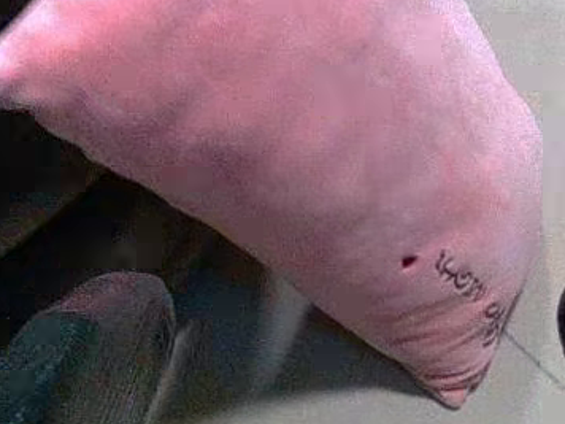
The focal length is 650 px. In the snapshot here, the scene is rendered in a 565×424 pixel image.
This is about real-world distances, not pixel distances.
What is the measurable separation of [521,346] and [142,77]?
1.215 feet

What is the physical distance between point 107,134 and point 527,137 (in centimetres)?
30.5

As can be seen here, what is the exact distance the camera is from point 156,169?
0.28 meters

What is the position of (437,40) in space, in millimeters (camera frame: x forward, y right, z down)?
(342, 81, -90)

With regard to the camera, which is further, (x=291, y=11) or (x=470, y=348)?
(x=470, y=348)

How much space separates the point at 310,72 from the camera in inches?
11.42

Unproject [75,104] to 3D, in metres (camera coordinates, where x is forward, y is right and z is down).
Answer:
(0.251, -0.078, -0.040)

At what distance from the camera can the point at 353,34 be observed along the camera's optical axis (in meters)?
0.30

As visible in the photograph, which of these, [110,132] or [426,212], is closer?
[110,132]

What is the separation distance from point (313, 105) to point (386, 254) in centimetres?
10.1

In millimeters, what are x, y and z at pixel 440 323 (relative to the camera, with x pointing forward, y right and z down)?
(399, 99, 70)

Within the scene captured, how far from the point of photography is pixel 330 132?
30.4 centimetres

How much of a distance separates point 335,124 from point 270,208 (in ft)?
0.16

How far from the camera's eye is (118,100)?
0.26 metres

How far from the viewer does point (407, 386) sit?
486 mm

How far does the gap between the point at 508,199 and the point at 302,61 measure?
0.615 ft

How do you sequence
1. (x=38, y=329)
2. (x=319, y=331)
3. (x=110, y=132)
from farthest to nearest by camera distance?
(x=319, y=331) > (x=110, y=132) > (x=38, y=329)

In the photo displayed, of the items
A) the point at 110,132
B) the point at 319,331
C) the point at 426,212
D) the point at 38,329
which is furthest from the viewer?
the point at 319,331

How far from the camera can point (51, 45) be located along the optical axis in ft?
0.81

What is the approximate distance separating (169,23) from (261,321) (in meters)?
0.33

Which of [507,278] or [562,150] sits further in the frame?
[562,150]

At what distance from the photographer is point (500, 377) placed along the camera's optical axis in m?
0.48

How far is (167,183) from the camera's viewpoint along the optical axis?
28.8 centimetres
